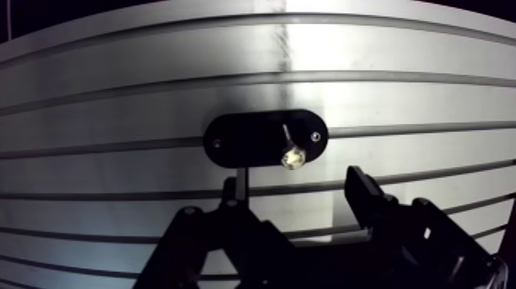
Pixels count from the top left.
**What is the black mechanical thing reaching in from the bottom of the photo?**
a gripper

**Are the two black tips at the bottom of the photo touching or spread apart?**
spread apart

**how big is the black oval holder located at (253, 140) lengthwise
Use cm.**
10.5

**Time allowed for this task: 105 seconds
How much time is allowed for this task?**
105 seconds

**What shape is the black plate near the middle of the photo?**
It is a long oval with rounded ends.

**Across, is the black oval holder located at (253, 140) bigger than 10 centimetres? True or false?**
false

